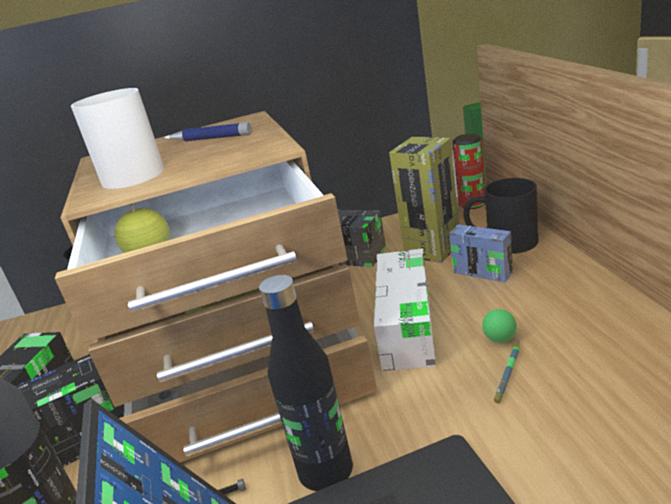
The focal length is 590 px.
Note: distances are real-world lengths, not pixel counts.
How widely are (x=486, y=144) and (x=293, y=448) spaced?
0.77 m

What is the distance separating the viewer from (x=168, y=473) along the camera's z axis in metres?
0.49

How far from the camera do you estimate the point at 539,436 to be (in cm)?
61.2

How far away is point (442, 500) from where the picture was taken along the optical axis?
55.2 centimetres

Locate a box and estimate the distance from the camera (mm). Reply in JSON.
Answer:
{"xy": [481, 253], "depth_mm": 876}

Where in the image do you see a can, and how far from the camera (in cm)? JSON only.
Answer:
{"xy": [469, 168], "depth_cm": 107.7}

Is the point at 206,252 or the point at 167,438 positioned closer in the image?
the point at 206,252

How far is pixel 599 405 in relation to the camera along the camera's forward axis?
63.4 centimetres

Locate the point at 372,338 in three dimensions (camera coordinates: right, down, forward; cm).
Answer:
(5.2, 11.9, 81.6)

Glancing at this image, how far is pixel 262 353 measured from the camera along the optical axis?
0.66 m

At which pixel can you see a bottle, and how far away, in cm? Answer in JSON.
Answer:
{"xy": [304, 391], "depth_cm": 54.2}

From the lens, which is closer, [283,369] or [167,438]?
[283,369]

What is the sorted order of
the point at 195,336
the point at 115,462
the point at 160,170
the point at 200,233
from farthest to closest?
1. the point at 160,170
2. the point at 195,336
3. the point at 200,233
4. the point at 115,462

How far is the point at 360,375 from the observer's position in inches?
27.15

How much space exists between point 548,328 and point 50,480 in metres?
0.59

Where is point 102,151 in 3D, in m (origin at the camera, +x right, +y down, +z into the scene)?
(-0.288, -0.124, 0.729)

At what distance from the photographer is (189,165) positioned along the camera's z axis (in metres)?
0.79

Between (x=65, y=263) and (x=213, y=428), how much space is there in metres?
0.93

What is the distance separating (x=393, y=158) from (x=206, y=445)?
51.1cm

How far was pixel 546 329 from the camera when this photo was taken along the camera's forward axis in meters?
0.76
